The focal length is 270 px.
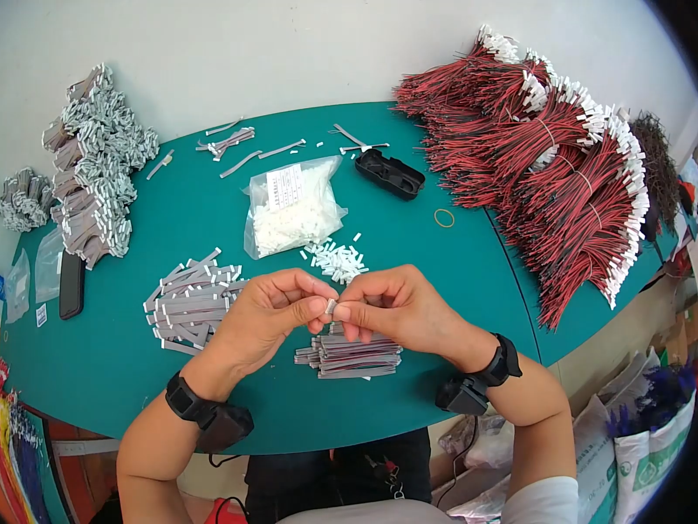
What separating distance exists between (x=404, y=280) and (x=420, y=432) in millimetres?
394

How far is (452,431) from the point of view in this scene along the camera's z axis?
0.852m

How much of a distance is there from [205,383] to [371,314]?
0.161 meters

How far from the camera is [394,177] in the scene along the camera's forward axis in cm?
39.2

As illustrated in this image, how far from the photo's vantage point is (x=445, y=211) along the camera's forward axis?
391 mm

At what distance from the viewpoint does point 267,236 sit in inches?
13.04

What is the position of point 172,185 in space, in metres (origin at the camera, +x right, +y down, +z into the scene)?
(-0.318, -0.139, 0.397)

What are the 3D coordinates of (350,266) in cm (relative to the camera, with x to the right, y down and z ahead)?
(0.1, 0.5, 34.2)

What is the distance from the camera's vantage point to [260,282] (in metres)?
0.234

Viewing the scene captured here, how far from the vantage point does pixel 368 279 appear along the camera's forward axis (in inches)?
8.98

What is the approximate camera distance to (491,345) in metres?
0.223

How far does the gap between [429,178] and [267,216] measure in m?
0.268

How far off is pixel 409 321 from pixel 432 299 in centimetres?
2.7

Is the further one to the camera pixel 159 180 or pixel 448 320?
pixel 159 180

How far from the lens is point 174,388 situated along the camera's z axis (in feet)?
0.634

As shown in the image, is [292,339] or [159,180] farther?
[159,180]

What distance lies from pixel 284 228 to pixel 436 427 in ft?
3.473

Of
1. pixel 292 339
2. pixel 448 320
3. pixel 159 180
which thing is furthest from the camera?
pixel 159 180

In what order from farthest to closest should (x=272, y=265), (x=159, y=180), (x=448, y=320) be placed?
1. (x=159, y=180)
2. (x=272, y=265)
3. (x=448, y=320)

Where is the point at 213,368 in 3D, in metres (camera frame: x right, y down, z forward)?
(-0.118, 0.096, 0.203)

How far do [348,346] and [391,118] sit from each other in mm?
448

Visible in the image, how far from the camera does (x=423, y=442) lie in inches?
16.76
